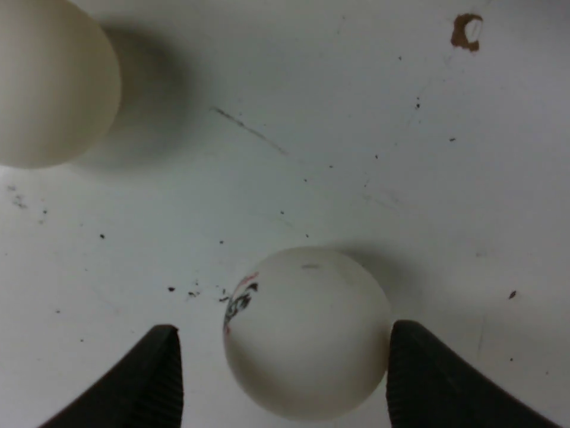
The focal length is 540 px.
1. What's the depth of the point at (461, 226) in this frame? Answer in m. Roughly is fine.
0.15 metres
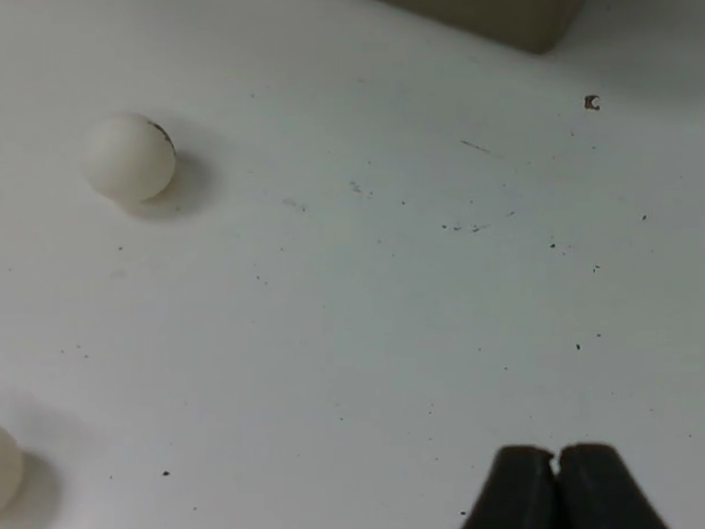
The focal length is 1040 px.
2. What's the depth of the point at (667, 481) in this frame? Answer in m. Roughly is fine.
0.42 metres
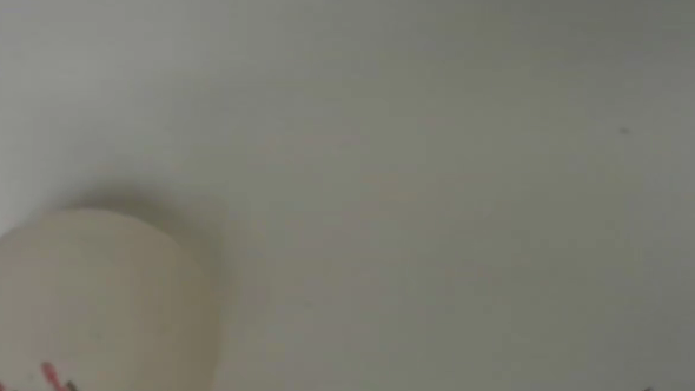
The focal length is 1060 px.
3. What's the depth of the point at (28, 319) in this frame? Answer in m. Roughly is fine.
0.19 metres
